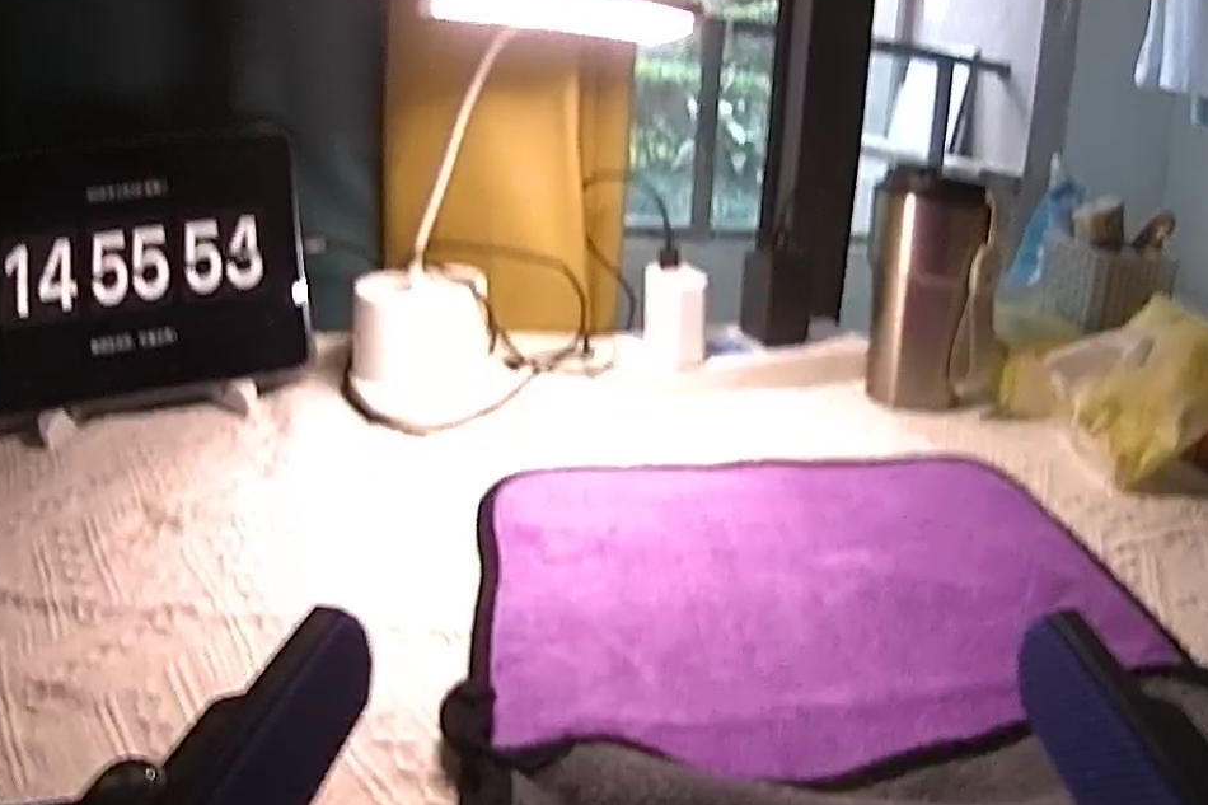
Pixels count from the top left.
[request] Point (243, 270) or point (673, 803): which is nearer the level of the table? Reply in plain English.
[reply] It's point (673, 803).
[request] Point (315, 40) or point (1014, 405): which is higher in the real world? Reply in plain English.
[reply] Point (315, 40) is higher.
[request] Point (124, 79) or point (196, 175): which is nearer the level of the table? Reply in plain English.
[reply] It's point (196, 175).
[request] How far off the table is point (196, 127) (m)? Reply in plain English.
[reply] It's 0.176m up.
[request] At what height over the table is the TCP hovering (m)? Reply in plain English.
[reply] The tips are 0.124m up.
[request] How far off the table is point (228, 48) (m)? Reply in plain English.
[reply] It's 0.232m up.
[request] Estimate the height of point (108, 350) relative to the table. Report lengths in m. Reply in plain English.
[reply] Its height is 0.047m.
